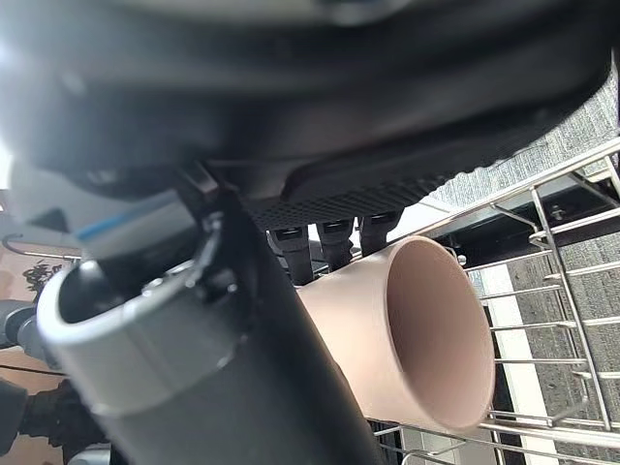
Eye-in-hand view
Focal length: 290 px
Prompt: Determine whether the spot at pixel <149, 212> or the spot at pixel <378, 306> is closer to the camera.
Response: spot at pixel <149, 212>

Prompt: Can you tell how far the spot at pixel <545, 124> is from the camera in millimeters? Number only.
Response: 60

Prompt: What's the camera's distance to the spot at pixel <596, 26> in millimeters? Number only.
Response: 45

Prompt: I'd like the distance from the camera to the spot at pixel <537, 131>. (Unit: millimeters) Number only.
Response: 62

Prompt: Quick sanity check: the spot at pixel <297, 319> more than 50 millimeters out from the camera? Write 1 for yes and 0 for no.
Response: 1

